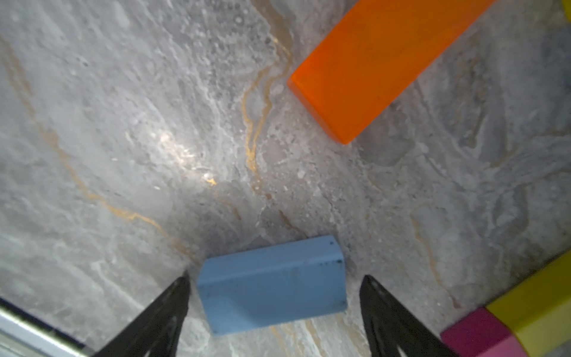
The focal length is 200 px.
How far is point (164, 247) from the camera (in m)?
0.090
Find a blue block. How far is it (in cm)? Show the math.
Position in the image: (278, 284)
Endpoints: (201, 299), (344, 271)
Size in pixels = √((344 - 201)² + (299 - 271)²) = 146 px
Actual size ≈ 5.9 cm
Distance from the camera = focal length × actual size / size in pixels = 200 × 5.9 / 146 = 8.1 cm
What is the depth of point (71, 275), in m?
0.091
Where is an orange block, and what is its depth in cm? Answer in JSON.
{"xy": [389, 36], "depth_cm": 6.1}
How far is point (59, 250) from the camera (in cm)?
8.7
